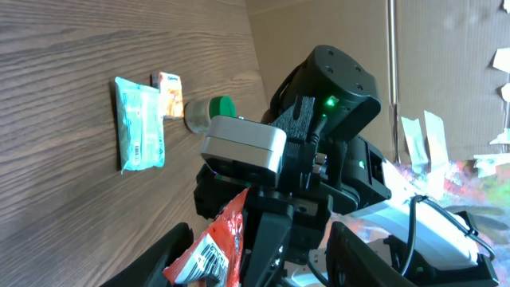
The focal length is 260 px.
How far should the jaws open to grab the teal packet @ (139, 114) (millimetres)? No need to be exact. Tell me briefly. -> Around 65 mm, I'd say.
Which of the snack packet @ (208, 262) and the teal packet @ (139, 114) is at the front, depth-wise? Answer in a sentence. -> The snack packet is the nearer one.
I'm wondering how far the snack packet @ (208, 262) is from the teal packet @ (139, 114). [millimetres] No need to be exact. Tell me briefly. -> Around 334 mm, point to point.
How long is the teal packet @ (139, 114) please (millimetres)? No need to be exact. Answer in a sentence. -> It comes to about 125 mm.
